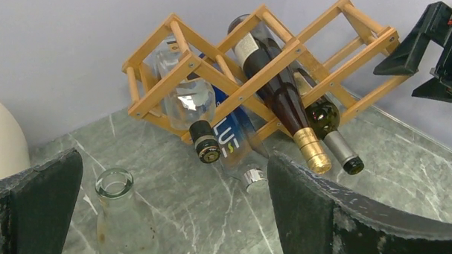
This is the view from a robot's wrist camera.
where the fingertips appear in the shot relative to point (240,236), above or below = above
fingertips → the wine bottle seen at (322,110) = 17.4 inches
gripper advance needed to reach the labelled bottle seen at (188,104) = 8.6 inches
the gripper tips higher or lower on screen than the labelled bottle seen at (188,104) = lower
